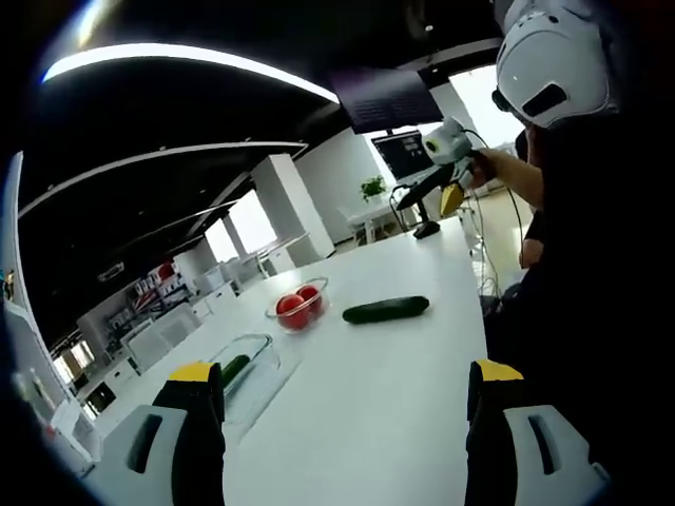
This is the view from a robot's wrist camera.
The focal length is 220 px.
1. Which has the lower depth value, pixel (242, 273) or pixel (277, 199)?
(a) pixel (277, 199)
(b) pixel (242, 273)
b
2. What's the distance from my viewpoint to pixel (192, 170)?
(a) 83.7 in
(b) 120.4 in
b
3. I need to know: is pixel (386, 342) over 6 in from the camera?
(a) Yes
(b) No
a
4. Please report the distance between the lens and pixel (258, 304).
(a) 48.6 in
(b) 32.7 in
b
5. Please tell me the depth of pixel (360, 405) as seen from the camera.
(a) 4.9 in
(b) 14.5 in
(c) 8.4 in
c
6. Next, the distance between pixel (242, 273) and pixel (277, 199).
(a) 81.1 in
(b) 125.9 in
a
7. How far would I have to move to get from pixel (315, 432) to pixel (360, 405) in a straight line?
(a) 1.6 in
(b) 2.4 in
b
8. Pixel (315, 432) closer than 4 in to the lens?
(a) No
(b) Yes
a
